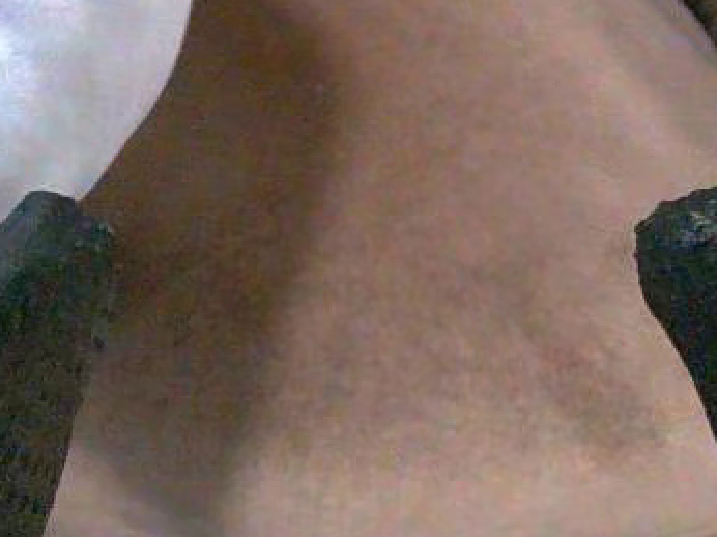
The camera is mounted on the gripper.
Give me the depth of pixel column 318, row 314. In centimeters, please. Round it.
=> 38 centimeters
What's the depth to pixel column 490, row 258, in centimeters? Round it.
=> 40 centimeters
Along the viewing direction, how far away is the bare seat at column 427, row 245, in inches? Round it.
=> 16 inches
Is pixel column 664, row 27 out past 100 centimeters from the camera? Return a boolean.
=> false
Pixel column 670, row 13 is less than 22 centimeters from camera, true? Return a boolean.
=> false
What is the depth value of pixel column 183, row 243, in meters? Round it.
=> 0.38 meters
